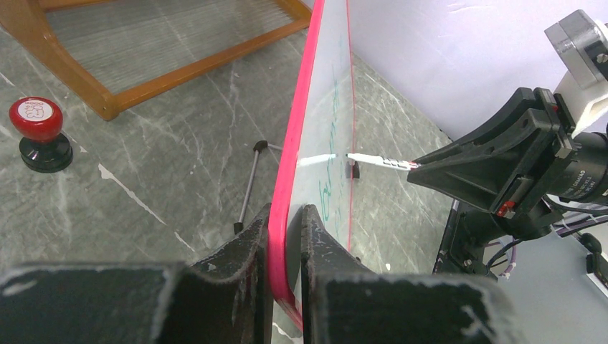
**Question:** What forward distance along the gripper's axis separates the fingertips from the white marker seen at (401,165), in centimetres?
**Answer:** approx. 12.3 centimetres

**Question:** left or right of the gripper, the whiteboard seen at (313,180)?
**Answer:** right

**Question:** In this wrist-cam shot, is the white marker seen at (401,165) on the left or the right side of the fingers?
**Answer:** right

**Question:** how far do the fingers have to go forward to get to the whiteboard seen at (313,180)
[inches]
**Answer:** approx. 0.6 inches

